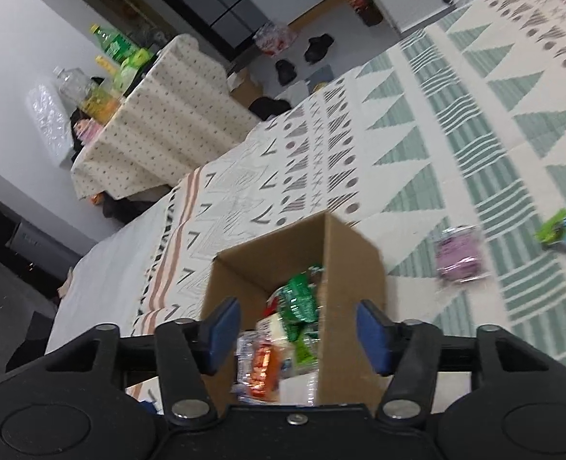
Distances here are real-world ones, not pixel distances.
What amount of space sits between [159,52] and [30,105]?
117.1cm

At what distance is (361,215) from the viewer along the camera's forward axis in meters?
0.413

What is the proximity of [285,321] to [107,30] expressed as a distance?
1.095m

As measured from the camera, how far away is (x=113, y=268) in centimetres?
94.5

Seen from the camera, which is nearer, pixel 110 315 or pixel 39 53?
pixel 110 315

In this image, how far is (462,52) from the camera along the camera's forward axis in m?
0.437

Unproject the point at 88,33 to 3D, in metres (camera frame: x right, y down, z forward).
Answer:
(-1.002, -0.986, 1.431)

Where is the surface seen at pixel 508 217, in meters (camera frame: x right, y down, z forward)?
(0.203, -0.010, 0.278)

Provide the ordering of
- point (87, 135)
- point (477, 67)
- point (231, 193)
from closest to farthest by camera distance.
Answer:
point (477, 67) → point (231, 193) → point (87, 135)

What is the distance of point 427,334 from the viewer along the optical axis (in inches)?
3.35

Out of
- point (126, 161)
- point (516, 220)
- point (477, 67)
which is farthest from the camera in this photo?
point (126, 161)

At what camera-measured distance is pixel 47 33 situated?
1344 millimetres

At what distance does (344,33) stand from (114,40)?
1441 mm

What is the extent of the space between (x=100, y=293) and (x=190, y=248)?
44.2cm

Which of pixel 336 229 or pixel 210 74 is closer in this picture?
pixel 336 229

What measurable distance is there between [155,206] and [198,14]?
2767 millimetres

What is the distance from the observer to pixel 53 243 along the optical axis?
191.8 centimetres

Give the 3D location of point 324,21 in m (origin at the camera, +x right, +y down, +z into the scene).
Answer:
(0.282, -1.456, 2.211)

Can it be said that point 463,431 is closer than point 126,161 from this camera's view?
Yes

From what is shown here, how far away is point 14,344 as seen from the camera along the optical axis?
206.0 centimetres

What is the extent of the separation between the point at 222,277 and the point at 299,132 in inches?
14.06

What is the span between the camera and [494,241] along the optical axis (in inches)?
10.97

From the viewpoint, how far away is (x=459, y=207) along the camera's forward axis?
1.067 feet
